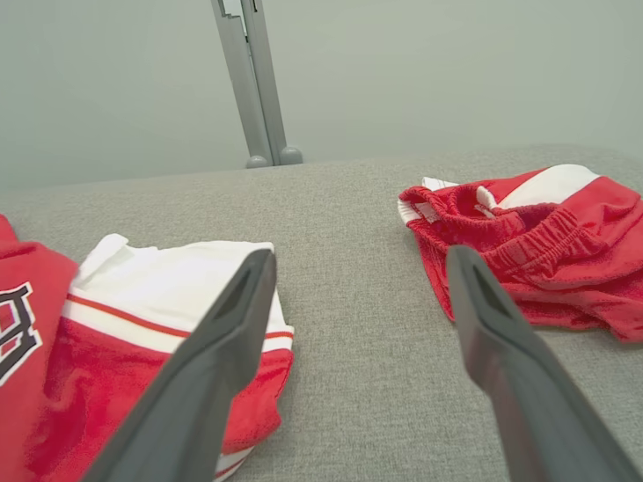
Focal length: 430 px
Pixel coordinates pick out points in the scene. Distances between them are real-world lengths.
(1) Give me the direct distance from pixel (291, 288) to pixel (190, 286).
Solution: 6.4 centimeters
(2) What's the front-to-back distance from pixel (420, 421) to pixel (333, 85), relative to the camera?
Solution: 49.7 centimeters
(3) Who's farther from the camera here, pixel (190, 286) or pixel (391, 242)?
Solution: Pixel (391, 242)
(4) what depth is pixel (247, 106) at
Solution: 71.2 centimeters
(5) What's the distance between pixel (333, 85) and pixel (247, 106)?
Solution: 14.6 centimeters
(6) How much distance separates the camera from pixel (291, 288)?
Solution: 28.1 centimeters
